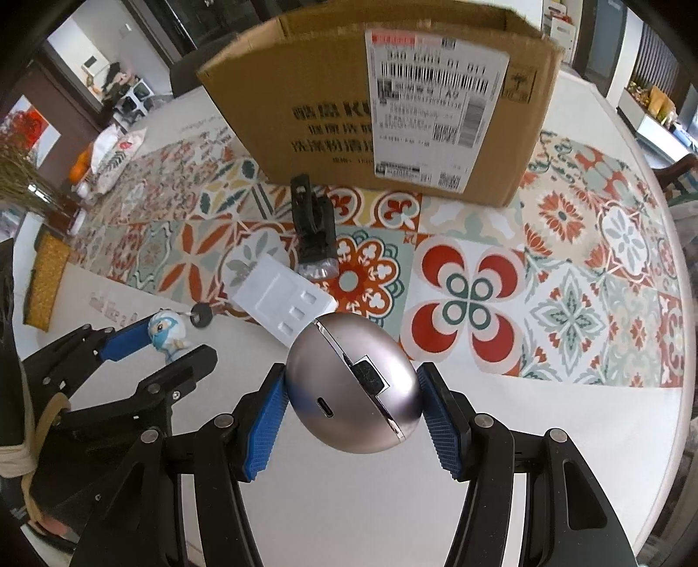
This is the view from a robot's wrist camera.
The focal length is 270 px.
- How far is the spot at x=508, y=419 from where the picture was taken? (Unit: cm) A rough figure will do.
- 15cm
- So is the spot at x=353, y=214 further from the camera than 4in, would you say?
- Yes
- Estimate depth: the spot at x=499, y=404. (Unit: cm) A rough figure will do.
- 16cm
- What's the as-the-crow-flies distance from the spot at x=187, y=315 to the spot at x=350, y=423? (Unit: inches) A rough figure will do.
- 9in
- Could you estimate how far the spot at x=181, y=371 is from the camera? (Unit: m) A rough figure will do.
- 0.12m
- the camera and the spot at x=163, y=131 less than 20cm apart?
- No
